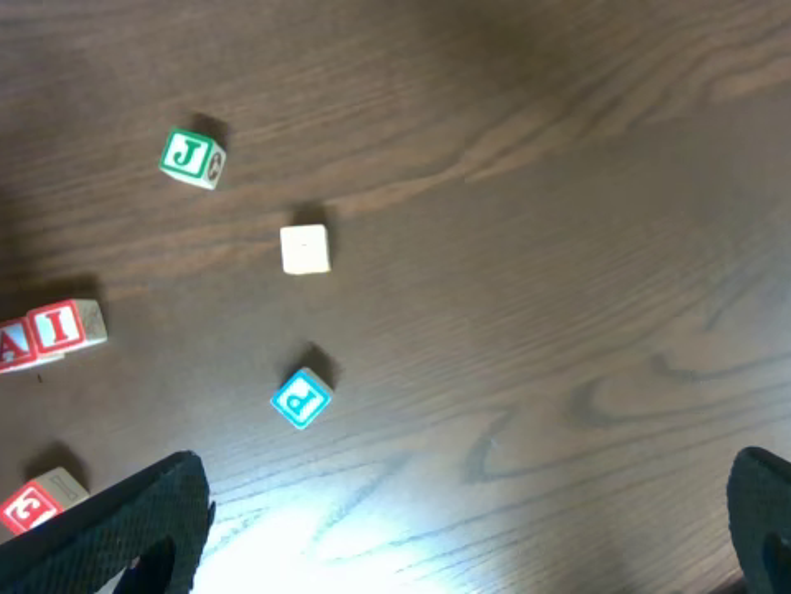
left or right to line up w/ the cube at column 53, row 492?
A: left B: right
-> A: left
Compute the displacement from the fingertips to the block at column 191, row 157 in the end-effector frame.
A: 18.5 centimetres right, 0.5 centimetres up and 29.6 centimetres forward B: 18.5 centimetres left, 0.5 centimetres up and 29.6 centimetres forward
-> B: 18.5 centimetres left, 0.5 centimetres up and 29.6 centimetres forward
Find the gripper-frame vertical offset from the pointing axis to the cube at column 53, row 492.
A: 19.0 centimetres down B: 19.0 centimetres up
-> A: 19.0 centimetres down
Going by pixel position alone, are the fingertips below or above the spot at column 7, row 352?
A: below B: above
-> A: below
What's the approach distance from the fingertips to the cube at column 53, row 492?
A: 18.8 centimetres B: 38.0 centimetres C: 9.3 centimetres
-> A: 18.8 centimetres
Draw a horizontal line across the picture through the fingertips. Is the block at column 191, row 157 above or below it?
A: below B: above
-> B: above
